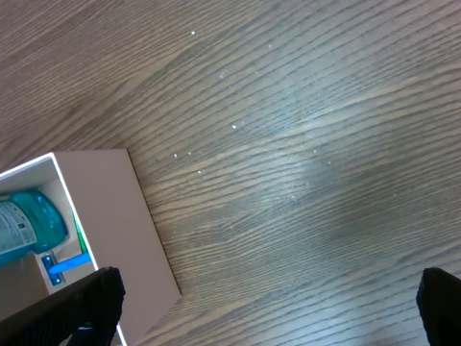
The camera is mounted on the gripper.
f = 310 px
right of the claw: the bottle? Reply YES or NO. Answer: NO
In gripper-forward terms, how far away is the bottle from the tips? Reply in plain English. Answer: Only counting the approach direction, the bottle is forward of the fingertip plane by 0.207 m.
